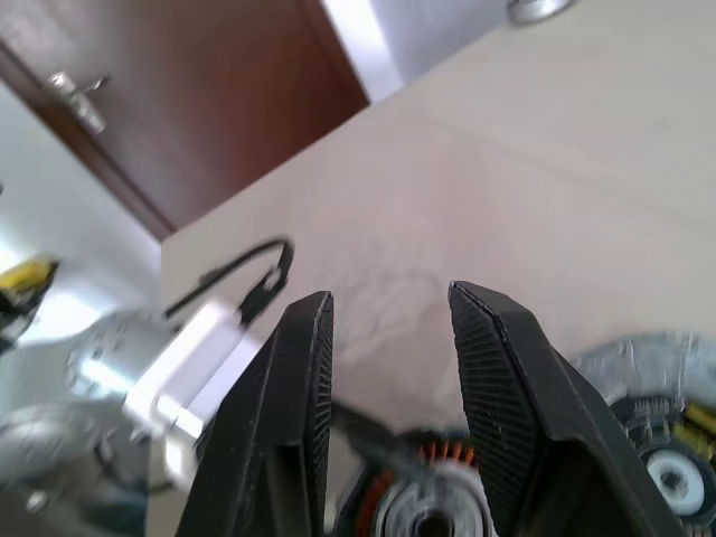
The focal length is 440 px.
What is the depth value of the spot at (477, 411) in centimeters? 8.2
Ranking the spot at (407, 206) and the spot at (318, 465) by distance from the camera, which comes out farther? spot at (407, 206)
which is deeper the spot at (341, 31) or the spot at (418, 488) spot at (341, 31)
